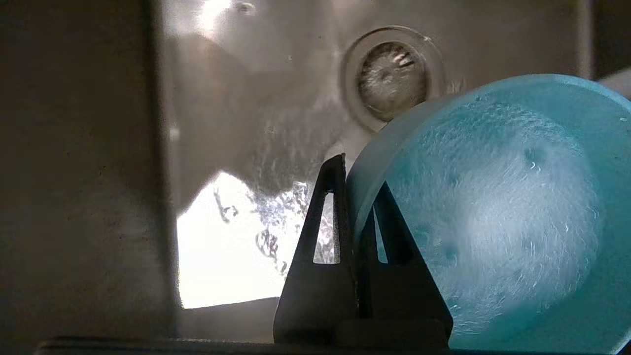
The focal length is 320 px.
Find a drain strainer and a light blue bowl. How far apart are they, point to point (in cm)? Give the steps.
Drain strainer: pixel (393, 78), depth: about 31.1 cm
Light blue bowl: pixel (581, 323), depth: about 12.7 cm
Gap across the image: about 16.1 cm
Depth gap = 31.1 - 12.7 = 18.4 cm
Straight-line distance = sqrt(gap across the image^2 + depth gap^2) = sqrt(16.1^2 + 18.4^2) = 24.4 cm
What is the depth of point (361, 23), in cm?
30.1
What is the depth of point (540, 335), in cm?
13.5
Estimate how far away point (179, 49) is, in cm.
26.8
